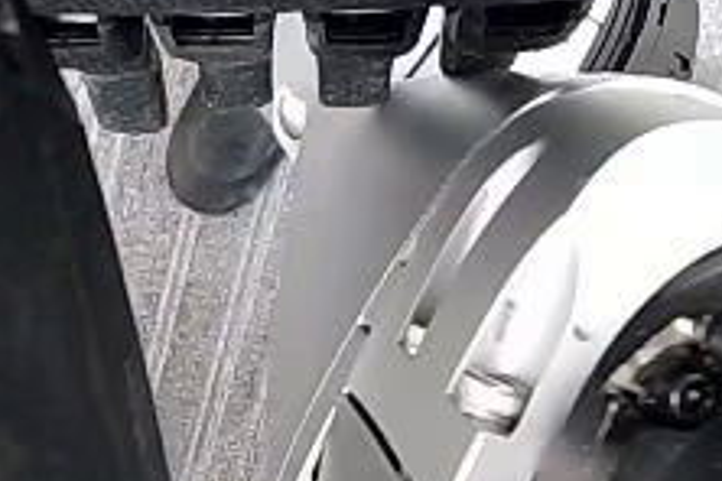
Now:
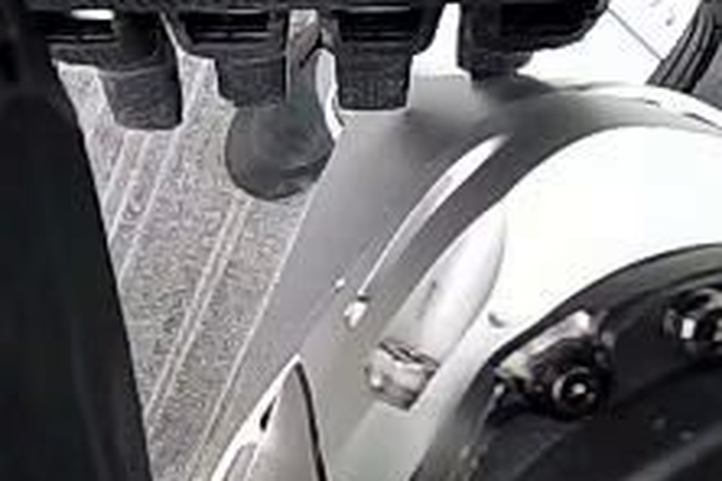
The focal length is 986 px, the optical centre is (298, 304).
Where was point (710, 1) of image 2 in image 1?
out of view
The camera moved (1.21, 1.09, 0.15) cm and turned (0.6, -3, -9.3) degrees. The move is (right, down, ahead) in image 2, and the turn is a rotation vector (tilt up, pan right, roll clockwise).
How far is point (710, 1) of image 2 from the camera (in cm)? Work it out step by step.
In image 1: out of view, so can't triangulate
Depth by eye ~ 55.1 cm
